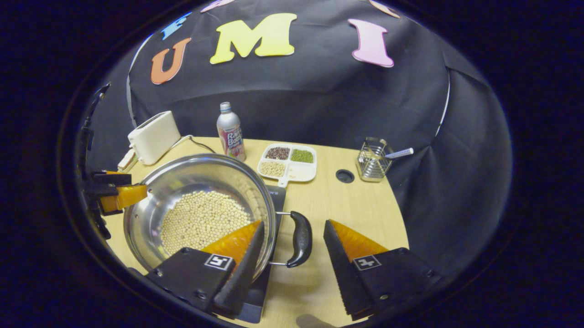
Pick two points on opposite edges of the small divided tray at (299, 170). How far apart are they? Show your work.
Real size ≈ 16.2 cm
Edges: (258, 162), (316, 168)
Apparent size = √((316 − 258)² + (168 − 162)²) = 58 px
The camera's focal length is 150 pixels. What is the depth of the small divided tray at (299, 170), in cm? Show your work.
Distance from the camera = focal length × real size / apparent size = 150 × 16.2 / 58 = 41.9 cm
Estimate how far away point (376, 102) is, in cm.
45.3
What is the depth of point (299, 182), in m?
0.360
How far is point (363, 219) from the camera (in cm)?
27.6
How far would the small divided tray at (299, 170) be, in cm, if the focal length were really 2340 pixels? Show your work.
Distance from the camera = focal length × real size / apparent size = 2340 × 16.2 / 58 = 653.6 cm
